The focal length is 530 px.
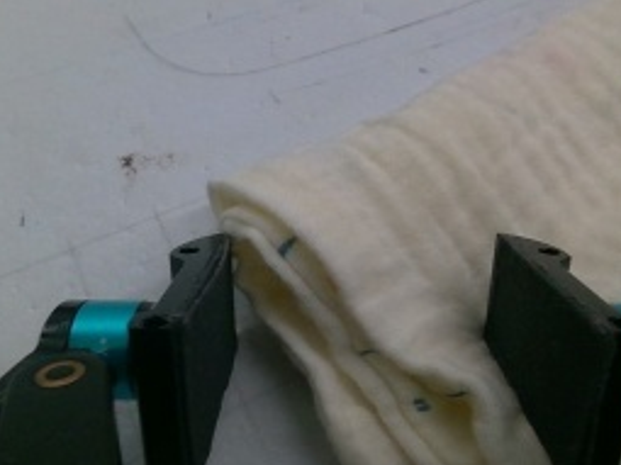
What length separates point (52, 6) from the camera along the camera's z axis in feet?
0.527

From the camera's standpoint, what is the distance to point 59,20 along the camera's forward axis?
157 mm

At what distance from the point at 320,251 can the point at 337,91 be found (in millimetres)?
72

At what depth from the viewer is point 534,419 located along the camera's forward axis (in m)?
0.077

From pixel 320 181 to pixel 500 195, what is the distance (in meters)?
0.039

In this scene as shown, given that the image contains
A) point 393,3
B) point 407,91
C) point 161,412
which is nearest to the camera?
point 161,412

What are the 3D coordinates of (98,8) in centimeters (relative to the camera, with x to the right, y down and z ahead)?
(-6.4, -6.7, 16.1)

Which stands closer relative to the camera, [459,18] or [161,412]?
[161,412]

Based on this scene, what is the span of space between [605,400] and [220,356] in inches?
2.12

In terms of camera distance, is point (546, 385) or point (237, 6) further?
point (237, 6)

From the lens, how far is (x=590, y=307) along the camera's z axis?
0.227 feet

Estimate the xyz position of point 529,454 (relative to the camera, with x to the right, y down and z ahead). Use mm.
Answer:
(34, 34, 80)

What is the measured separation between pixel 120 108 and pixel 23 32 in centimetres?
4.3

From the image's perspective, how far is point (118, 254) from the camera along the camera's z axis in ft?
0.384

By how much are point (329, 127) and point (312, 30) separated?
39mm

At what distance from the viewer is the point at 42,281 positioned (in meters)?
0.112

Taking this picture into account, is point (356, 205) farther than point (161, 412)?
Yes

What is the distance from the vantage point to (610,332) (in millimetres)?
63

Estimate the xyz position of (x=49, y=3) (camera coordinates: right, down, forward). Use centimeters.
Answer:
(-7.9, -6.9, 16.1)

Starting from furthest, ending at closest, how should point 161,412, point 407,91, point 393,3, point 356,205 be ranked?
point 393,3
point 407,91
point 356,205
point 161,412

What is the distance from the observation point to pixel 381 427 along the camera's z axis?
0.084 metres

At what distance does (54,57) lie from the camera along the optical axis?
5.87 inches

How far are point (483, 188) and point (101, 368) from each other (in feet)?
0.261
